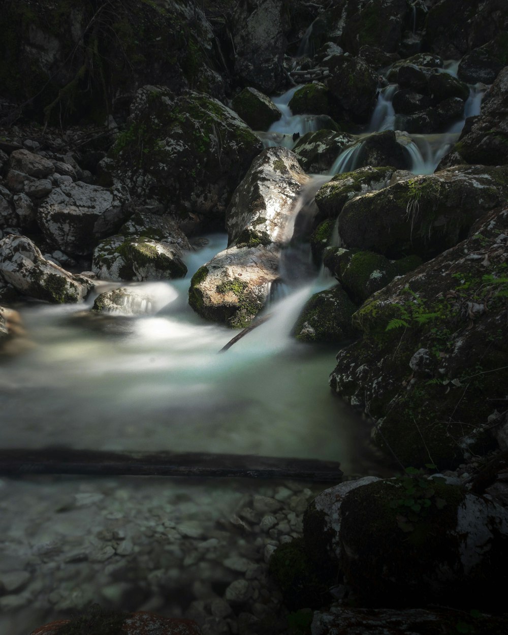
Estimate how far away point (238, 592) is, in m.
2.055
